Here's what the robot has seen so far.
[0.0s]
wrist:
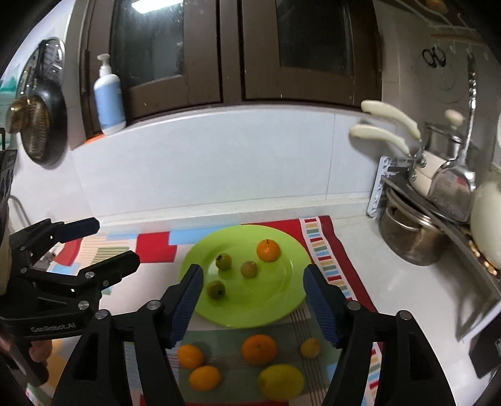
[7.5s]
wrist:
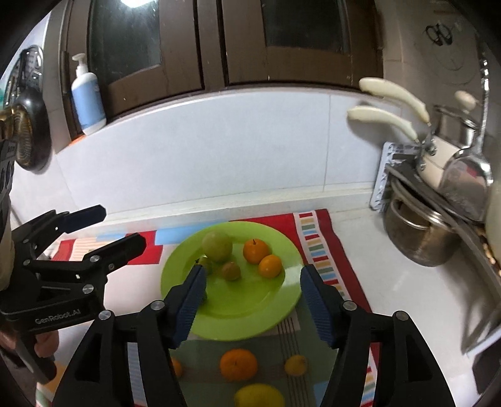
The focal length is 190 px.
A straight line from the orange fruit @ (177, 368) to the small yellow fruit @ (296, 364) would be 13.7cm long.
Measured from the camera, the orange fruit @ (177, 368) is 16.0cm away.
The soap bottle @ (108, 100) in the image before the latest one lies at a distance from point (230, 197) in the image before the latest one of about 34.3cm.
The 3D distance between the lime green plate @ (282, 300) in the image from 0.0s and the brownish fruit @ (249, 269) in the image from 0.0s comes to 7.3cm.
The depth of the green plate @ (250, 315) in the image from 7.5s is 22.6cm.
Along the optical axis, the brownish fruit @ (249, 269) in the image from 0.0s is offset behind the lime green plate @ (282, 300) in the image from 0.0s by 4.2cm.
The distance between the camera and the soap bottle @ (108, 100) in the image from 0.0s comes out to 25.3cm.
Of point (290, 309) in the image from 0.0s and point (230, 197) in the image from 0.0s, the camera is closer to point (290, 309) in the image from 0.0s.
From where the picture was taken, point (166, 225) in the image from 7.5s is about 37.5cm away.
